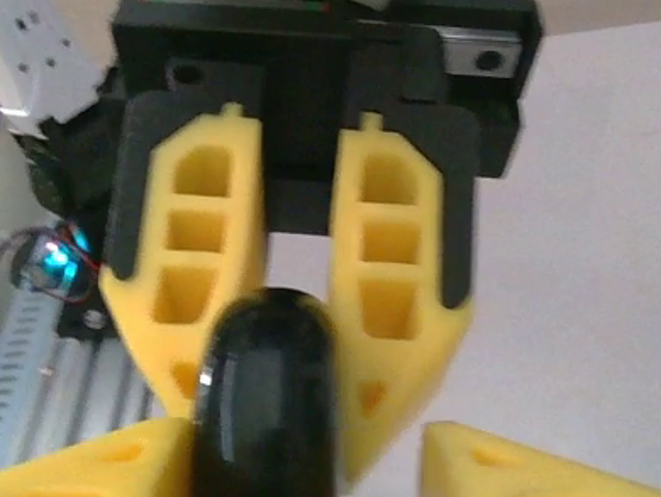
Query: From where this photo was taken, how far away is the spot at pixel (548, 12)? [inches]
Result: Looks like 29.9 inches.
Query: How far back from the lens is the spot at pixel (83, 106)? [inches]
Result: Its depth is about 17.4 inches.
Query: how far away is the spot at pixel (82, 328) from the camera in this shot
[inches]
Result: 19.5 inches, roughly.
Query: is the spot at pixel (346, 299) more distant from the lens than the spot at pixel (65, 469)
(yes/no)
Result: Yes
